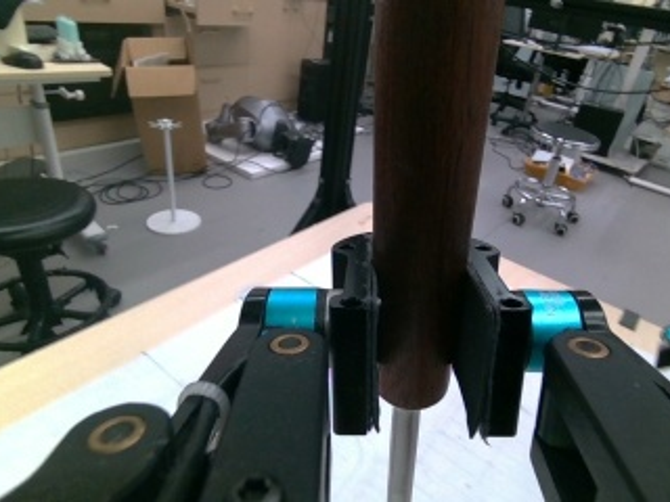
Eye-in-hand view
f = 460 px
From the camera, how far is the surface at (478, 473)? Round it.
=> About 37 centimeters.
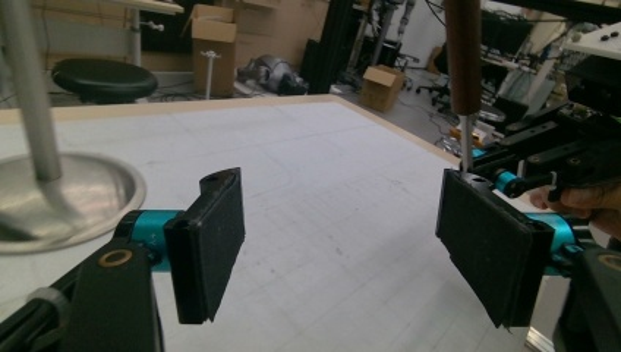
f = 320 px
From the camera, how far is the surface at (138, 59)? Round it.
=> About 183 centimeters.
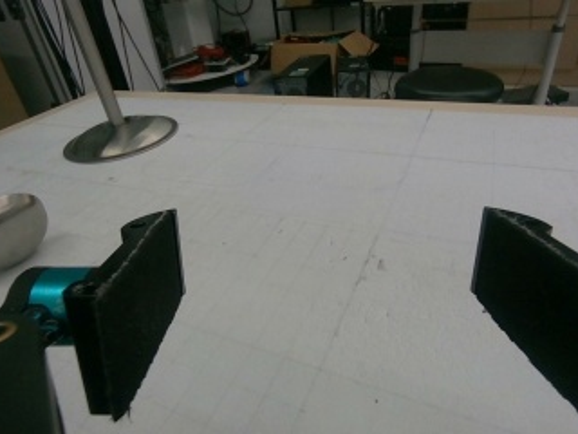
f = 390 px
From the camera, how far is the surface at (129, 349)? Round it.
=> About 7 centimeters.
